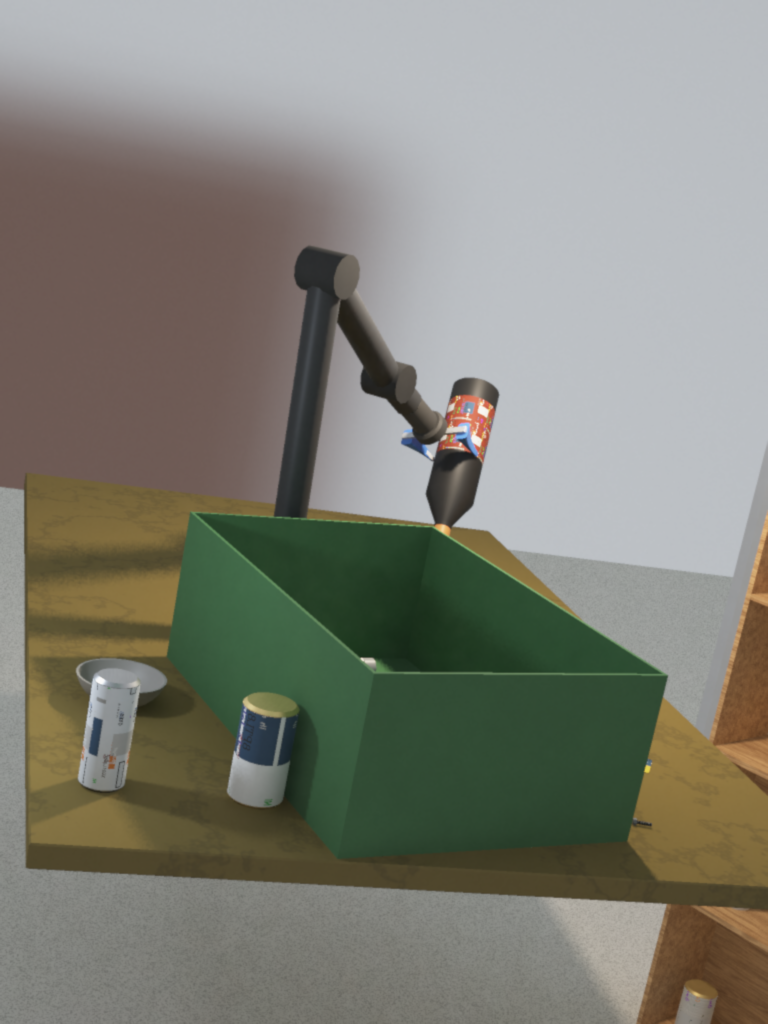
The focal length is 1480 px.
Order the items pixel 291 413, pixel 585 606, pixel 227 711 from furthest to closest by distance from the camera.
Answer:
pixel 585 606 → pixel 291 413 → pixel 227 711

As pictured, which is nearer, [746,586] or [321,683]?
[321,683]

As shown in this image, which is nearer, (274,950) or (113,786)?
(113,786)

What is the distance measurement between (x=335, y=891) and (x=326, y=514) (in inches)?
34.17

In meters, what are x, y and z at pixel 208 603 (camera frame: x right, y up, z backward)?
(-0.239, -0.124, -2.008)

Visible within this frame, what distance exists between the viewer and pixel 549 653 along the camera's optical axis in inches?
77.94

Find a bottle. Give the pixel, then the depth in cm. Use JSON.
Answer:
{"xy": [455, 457], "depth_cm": 261.2}

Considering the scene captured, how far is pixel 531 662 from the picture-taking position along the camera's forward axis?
6.614ft

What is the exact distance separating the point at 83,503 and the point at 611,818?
4.685 feet

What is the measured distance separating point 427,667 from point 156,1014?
0.98m

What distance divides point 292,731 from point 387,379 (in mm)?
868

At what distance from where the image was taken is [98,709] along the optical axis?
1652mm

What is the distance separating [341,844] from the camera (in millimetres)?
1626

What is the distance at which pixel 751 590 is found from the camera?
109.26 inches

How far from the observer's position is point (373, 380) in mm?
2435

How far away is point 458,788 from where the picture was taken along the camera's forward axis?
1.68 m

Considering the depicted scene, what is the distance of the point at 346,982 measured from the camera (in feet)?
9.74

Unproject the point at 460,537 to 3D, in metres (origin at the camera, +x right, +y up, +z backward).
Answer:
(0.165, -0.055, -3.176)
